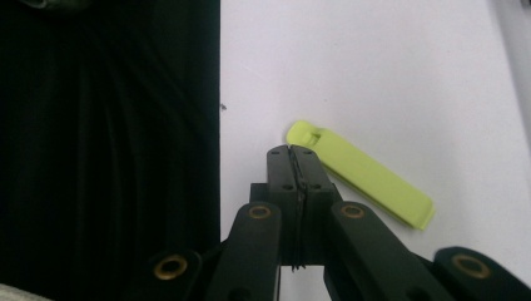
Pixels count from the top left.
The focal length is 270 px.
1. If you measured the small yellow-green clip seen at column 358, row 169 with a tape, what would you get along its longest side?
about 6.9 cm
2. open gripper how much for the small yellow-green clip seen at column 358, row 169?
about 1.4 cm
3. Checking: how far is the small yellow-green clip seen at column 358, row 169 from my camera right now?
about 11.7 cm
